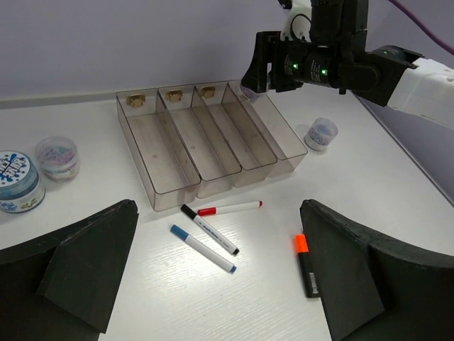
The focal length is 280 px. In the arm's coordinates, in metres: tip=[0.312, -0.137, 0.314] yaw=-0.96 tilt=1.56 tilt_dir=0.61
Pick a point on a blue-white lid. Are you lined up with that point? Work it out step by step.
Blue-white lid: at (18, 170)
Spot straight below the gripper: (170, 319)
Gap right in the image ≈ -0.230 m
Gap up in the image ≈ 0.155 m
Image right, in the arm's axes = (cos(yaw), sin(yaw)) = (cos(-0.96), sin(-0.96)) = (0.574, -0.819)
Image up, in the arm's axes = (-sin(yaw), cos(yaw)) = (0.819, 0.574)
Move = gap right × image right + gap up × image up = -0.230 × (0.574, -0.819) + 0.155 × (0.819, 0.574) = (-0.005, 0.277) m
Target = tip + move = (0.312, -0.137) + (-0.005, 0.277) = (0.307, 0.140) m
Distance to move = √((-0.005)² + 0.277²) = 0.277 m
Lined up (within 0.02 m)? 0.277 ≥ 0.02, so no
